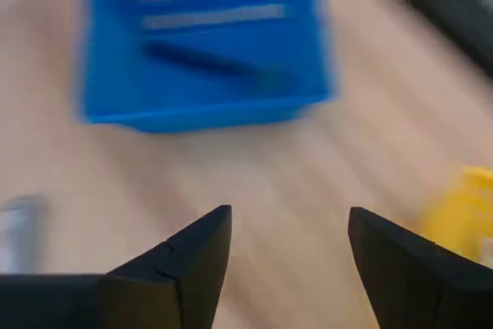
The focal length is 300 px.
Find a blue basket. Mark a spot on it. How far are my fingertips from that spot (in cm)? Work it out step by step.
Where the fingertips would meet: at (297, 215), depth ≈ 10.9 cm
Blue basket: at (150, 95), depth ≈ 23.6 cm
Ahead = object depth − fingertip depth = 23.6 − 10.9 = 12.7 cm
Right of the fingertips ≈ -10.5 cm
Down from the fingertips ≈ -7.4 cm
Straight-line distance = √(ahead² + right² + down²) = √(12.7² + (-10.5)² + (-7.4)²) = 18.1 cm
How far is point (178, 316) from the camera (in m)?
0.06
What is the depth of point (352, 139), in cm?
22.8
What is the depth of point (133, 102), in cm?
21.9
